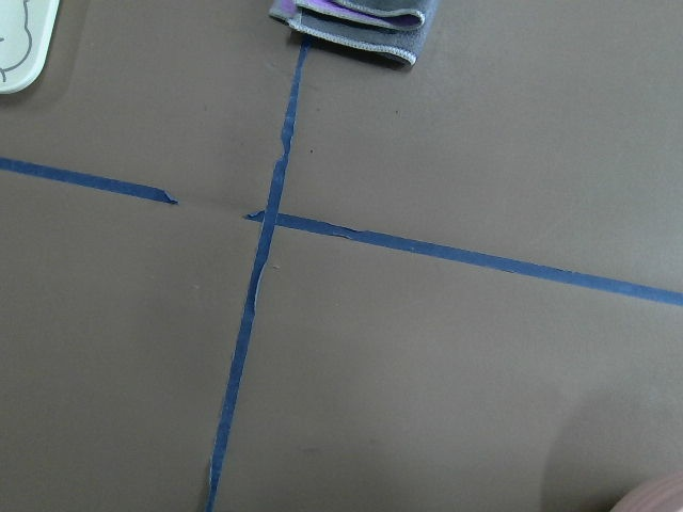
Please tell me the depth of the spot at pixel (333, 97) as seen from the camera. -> 39.1cm
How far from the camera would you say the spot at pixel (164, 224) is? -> 38.9cm
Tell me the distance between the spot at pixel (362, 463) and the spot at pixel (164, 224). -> 24.2cm
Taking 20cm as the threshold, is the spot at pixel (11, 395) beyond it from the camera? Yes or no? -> yes
